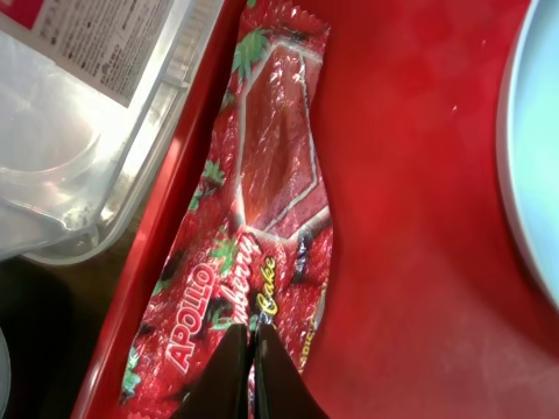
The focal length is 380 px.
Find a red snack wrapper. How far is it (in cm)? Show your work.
Position in the image: (245, 275)
Edges: (191, 202), (331, 248)
Apparent span = √((331 − 191)² + (248 − 202)²) = 147 px
True span ≈ 4.7 cm
Distance from the camera = focal length × true span / apparent span = 380 × 4.7 / 147 = 12.1 cm
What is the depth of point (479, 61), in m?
0.123
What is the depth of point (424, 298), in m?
0.125
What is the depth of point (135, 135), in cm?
12.6
